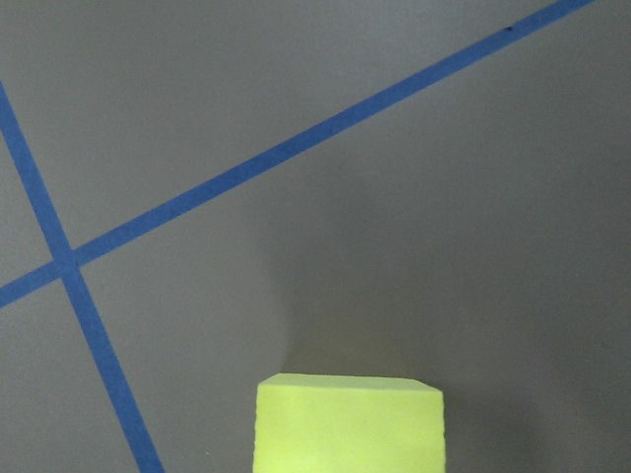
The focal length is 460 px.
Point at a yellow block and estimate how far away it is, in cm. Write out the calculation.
Location: (320, 424)
Endpoints: (256, 423), (443, 423)
Size in pixels = 443 − 256 = 187 px
True size ≈ 6.1 cm
Depth = focal length × true size / size in pixels = 460 × 6.1 / 187 = 15.0 cm
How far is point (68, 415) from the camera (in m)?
0.217
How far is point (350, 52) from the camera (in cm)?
25.5
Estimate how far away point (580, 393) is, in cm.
21.2
